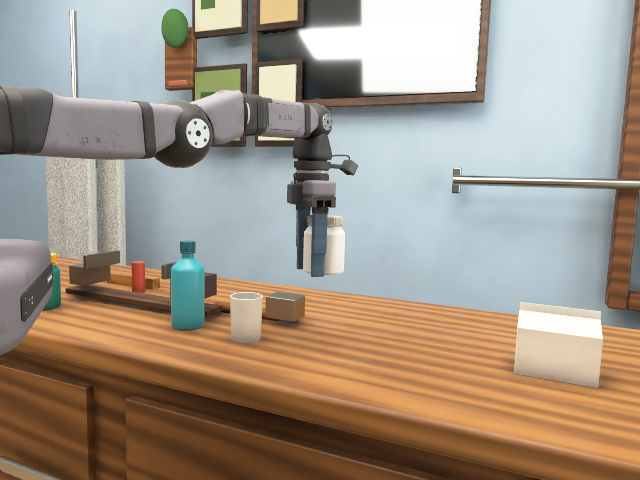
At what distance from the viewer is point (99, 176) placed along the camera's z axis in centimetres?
236.0

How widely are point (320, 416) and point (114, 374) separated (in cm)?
44.5

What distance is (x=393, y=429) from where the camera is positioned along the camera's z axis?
69.2 centimetres

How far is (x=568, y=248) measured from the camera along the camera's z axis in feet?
5.93

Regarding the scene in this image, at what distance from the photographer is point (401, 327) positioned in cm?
110.5

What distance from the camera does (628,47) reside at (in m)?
1.67

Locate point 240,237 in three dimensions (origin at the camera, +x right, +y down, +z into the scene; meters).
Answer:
(-0.393, -0.012, 2.386)

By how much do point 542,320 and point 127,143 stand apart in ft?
2.35

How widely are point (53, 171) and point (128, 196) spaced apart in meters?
0.39

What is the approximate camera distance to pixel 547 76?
70.15 inches

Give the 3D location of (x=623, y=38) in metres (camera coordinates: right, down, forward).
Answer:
(1.055, -0.701, 1.677)

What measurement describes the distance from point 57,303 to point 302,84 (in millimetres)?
1360

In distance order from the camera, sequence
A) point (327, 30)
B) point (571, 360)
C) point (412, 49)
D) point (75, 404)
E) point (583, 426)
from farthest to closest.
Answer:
point (327, 30), point (412, 49), point (75, 404), point (571, 360), point (583, 426)

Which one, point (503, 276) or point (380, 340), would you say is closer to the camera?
point (380, 340)

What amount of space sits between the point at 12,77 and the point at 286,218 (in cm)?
203.9

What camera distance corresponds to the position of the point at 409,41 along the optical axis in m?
1.89

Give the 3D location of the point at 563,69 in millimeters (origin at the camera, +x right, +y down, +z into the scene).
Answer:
(888, -622, 1759)

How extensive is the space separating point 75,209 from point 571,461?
2299 mm

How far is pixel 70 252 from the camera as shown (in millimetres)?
2349

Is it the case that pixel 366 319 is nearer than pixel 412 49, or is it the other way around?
pixel 366 319

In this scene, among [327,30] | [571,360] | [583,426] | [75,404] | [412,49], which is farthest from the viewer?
[327,30]

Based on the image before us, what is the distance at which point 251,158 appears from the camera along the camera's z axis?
7.606ft

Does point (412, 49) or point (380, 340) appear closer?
point (380, 340)
